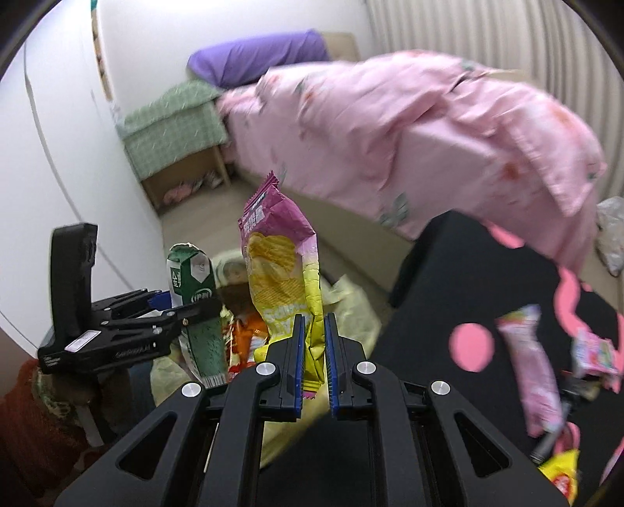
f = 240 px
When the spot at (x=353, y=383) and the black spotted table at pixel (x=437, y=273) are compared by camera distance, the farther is the black spotted table at pixel (x=437, y=273).
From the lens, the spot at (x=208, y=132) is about 124.3 cm away.
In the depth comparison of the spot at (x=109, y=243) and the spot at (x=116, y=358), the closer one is the spot at (x=116, y=358).
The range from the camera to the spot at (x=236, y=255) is 28.6 cm.
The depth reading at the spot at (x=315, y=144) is 66.2 cm.
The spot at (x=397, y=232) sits 56.8 cm from the camera.
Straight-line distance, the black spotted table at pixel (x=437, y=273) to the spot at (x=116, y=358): 27.5 cm.
